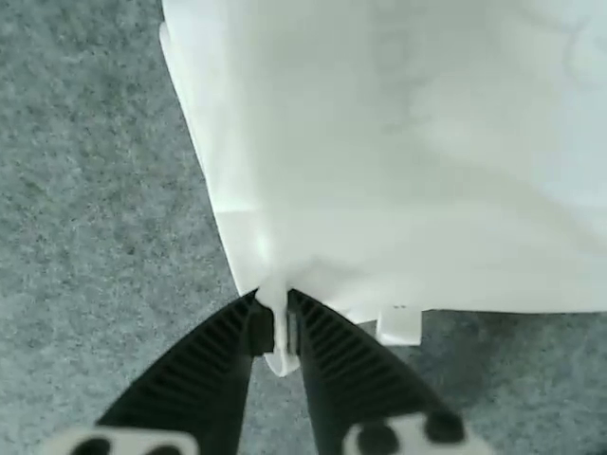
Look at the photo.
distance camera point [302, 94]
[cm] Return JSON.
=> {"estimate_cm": 15.7}
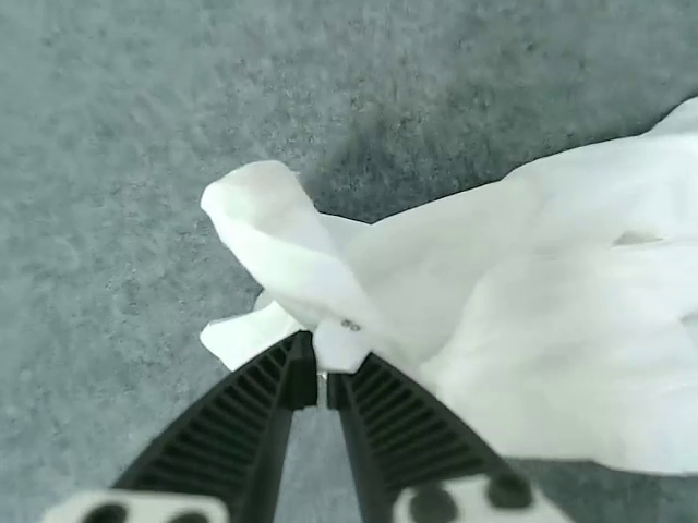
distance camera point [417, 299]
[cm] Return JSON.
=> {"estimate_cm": 23.3}
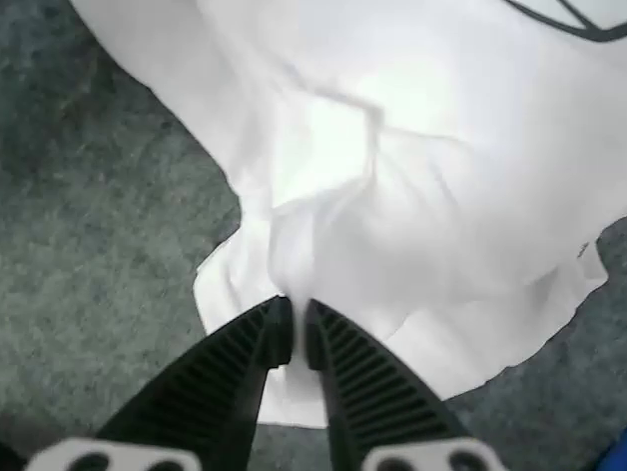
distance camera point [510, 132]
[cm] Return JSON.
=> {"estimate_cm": 16.2}
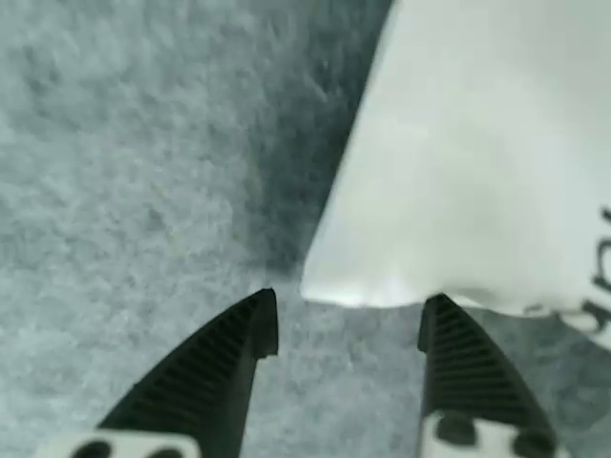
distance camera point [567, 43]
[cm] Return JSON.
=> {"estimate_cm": 10.5}
